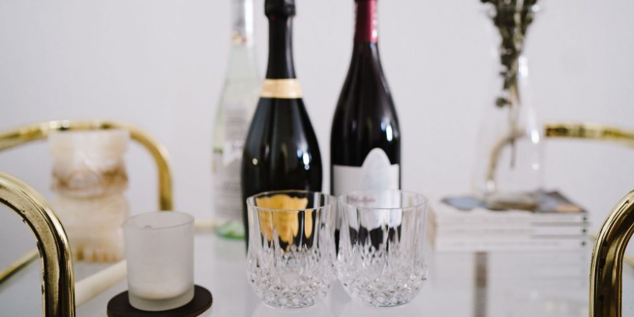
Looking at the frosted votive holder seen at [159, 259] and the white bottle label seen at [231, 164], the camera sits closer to the frosted votive holder.
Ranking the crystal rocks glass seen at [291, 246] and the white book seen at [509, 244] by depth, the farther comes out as the white book.
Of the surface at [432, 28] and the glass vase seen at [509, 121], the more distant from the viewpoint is the surface at [432, 28].
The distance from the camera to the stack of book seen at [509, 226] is 91.5 cm.
